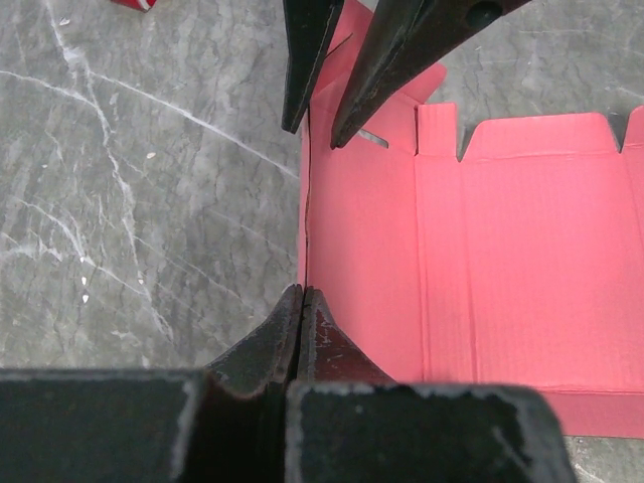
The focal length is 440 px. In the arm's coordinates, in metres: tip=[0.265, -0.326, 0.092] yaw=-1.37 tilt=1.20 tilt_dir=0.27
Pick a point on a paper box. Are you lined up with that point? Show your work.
Paper box: at (502, 266)
Where the gripper would land if lowered straight down: (341, 324)
Error right in the image ≈ 0.081 m
Error up in the image ≈ 0.027 m
Image right, in the arm's axes = (cos(yaw), sin(yaw)) = (cos(-1.37), sin(-1.37)) = (0.199, -0.980)
Image up, in the arm's axes = (-sin(yaw), cos(yaw)) = (0.980, 0.199)
Move = error right * image right + error up * image up = 0.081 * (0.199, -0.980) + 0.027 * (0.980, 0.199) = (0.043, -0.074) m
Goal = tip + move = (0.265, -0.326) + (0.043, -0.074) = (0.308, -0.400) m
Distance to move = sqrt(0.043^2 + (-0.074)^2) = 0.086 m
Lined up (within 0.02 m)? 0.086 >= 0.02, so no
